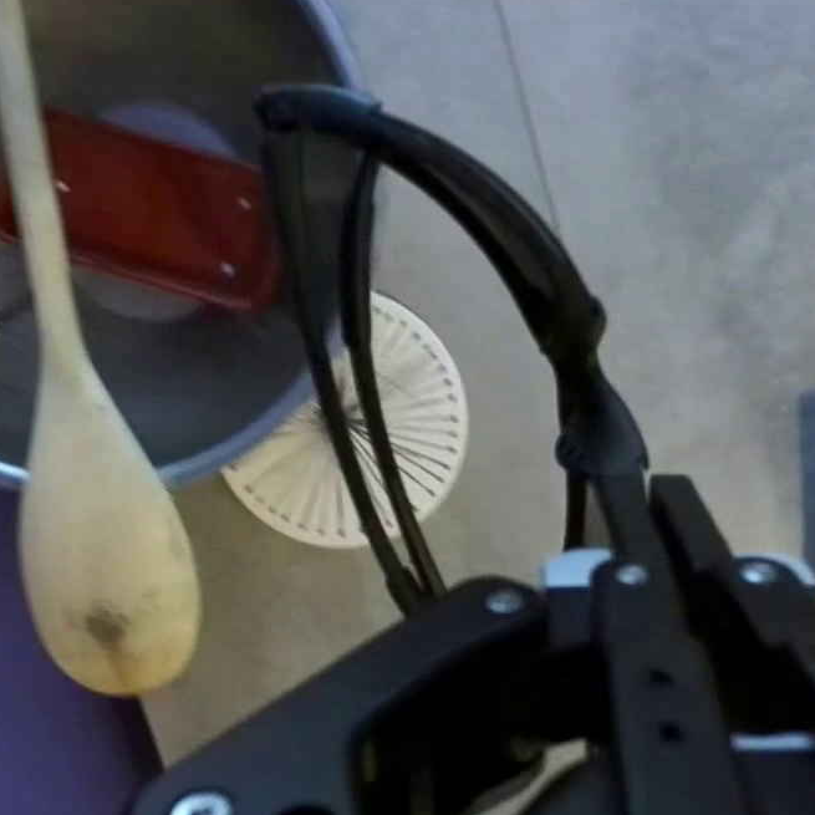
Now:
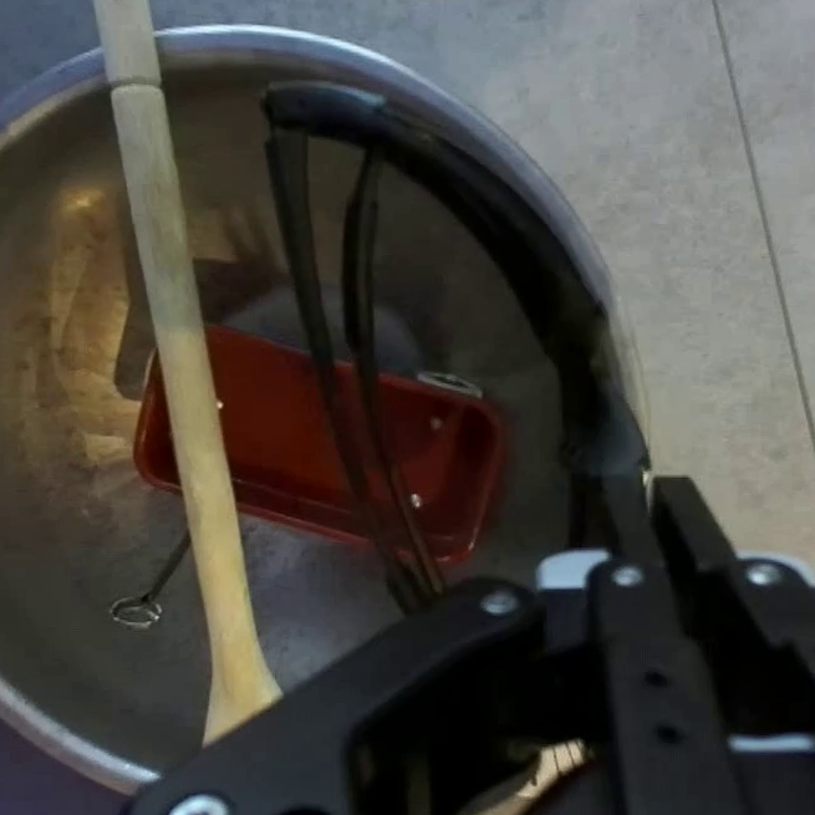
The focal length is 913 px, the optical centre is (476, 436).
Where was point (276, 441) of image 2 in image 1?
[106, 211]
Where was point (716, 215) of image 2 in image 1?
[473, 53]
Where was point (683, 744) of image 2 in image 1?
on the gripper
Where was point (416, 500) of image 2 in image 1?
[222, 263]
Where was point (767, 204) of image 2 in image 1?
[513, 44]
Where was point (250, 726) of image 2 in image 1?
on the gripper
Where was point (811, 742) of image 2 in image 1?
on the gripper
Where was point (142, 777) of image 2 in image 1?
out of view
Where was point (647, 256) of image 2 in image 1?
[420, 86]
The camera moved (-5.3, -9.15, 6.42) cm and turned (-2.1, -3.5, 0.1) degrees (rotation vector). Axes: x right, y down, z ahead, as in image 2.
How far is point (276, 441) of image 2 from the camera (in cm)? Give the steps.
Same point in image 1: (106, 211)
Lens distortion: small
Without the rotation = (106, 211) rotated by (2.1, 3.5, -0.1) degrees = (166, 181)
Parallax in y = 181 - 441 = -260 px
Pixels from centre = 181 - 436 = -255 px
Depth = (focal length · move down - pixels from centre · move ahead) / parallax = (913 · (-9.15) - (-255) · 6.42) / (-260) = (-8353.95 - (-1637.1)) / (-260) = -6716.85 / (-260) = 25.8 cm
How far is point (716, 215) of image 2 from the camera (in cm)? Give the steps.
Same point in image 1: (473, 53)
Lens distortion: small
Without the rotation = (473, 53) rotated by (2.1, 3.5, -0.1) degrees = (529, 12)
Parallax in y = 12 - 215 = -203 px
Pixels from centre = 12 - 436 = -424 px
Depth = (focal length · move down - pixels from centre · move ahead) / parallax = (913 · (-9.15) - (-424) · 6.42) / (-203) = (-8353.95 - (-2722.08)) / (-203) = -5631.87 / (-203) = 27.7 cm
